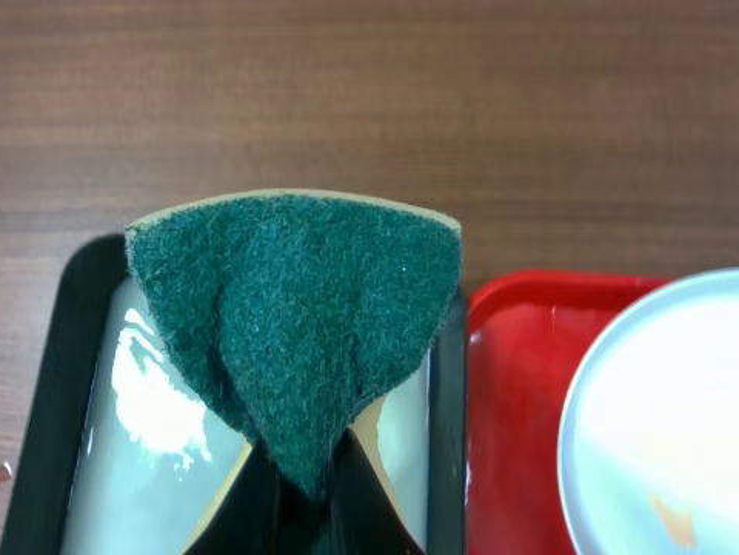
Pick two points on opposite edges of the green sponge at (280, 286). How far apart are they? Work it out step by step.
Actual size ≈ 4.2 cm
Endpoints: (199, 396), (348, 195)
Size in the image = √((348 - 199)² + (396 - 195)²) = 250 px
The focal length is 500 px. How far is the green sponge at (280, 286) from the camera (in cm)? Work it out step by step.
Depth = focal length × actual size / size in the image = 500 × 4.2 / 250 = 8.4 cm
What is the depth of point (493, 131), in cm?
29.4
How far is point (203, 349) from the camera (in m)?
0.08
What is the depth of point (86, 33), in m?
0.33
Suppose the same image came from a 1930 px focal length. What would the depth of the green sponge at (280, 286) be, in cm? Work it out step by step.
Depth = focal length × actual size / size in the image = 1930 × 4.2 / 250 = 32.4 cm
